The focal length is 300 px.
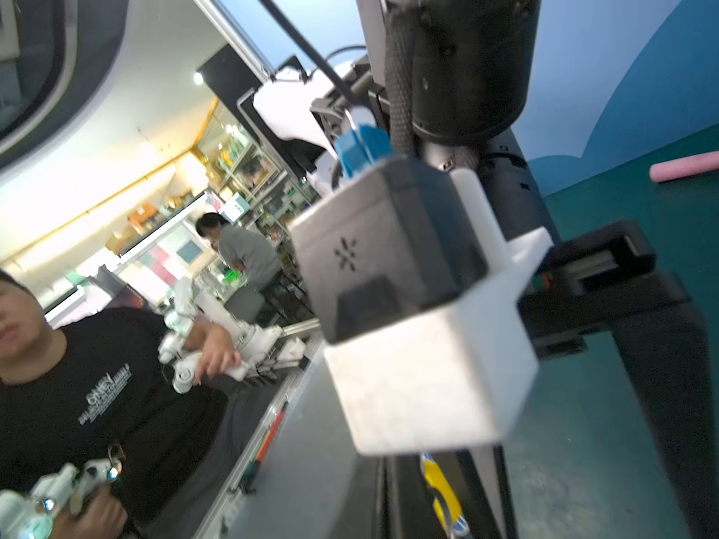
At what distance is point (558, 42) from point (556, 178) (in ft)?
0.762

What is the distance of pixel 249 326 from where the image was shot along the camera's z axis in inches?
42.48

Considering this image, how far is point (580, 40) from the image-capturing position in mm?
430

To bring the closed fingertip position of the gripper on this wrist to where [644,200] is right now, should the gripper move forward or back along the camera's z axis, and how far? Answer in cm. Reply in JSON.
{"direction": "forward", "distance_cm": 29.2}

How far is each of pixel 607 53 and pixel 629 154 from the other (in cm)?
16.8

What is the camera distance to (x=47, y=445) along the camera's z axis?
0.744 metres

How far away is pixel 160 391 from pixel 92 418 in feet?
0.460

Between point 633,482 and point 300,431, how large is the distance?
0.549 meters

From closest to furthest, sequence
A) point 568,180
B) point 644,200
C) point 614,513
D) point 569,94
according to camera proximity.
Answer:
1. point 614,513
2. point 644,200
3. point 569,94
4. point 568,180

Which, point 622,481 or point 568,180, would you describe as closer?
point 622,481

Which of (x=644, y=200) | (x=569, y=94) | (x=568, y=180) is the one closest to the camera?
(x=644, y=200)

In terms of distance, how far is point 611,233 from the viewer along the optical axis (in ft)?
0.294

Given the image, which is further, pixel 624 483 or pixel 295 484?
pixel 295 484

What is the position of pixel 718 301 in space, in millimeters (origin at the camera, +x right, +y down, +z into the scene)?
(343, 29, 267)

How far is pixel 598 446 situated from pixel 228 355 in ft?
2.945

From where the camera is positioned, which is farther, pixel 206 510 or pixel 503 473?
pixel 503 473

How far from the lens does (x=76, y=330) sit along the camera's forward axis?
84.9 centimetres

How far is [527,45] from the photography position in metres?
0.102

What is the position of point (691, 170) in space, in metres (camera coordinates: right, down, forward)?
(0.435, -0.120, 0.356)

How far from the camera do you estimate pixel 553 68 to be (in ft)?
1.537

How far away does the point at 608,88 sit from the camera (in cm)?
45.0

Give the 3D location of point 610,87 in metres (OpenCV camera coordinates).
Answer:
(0.413, -0.279, 0.449)

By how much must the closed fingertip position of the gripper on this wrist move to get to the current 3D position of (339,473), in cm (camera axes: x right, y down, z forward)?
(-3.3, 24.8, 39.4)

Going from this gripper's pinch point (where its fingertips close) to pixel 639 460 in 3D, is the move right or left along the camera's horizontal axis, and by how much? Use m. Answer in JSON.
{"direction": "right", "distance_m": 0.228}

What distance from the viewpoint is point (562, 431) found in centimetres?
30.3

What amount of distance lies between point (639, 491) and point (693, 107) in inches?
20.51

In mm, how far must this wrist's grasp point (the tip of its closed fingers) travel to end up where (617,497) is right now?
285
